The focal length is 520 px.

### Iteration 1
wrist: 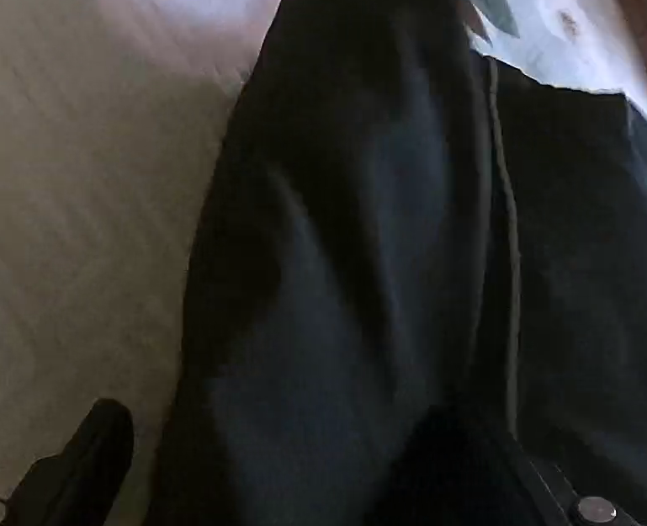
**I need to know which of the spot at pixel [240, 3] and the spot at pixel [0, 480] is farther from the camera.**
The spot at pixel [240, 3]

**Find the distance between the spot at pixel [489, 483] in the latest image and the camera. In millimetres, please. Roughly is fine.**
88 mm

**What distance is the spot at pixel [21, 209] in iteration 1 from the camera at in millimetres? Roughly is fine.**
110 mm


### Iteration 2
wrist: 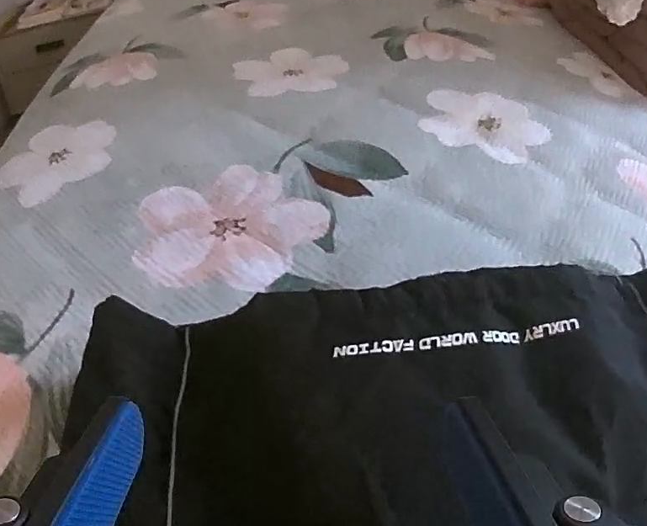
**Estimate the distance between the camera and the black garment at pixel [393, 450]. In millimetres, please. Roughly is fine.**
283 mm

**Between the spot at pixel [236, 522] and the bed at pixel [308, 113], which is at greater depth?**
The bed at pixel [308, 113]

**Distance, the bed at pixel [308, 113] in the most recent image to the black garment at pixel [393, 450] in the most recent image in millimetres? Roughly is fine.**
550 mm

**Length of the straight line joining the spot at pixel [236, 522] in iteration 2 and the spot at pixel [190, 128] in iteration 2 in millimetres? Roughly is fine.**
565 mm

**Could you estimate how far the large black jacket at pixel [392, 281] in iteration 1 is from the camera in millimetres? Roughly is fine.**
105 mm

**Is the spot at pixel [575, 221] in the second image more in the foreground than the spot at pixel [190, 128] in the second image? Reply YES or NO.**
YES

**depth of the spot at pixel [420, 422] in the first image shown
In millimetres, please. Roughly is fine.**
106 mm

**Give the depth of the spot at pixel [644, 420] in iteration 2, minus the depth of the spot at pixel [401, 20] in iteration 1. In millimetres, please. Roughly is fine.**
183 mm

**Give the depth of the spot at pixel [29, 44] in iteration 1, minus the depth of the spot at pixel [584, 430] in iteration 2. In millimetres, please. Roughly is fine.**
-175 mm

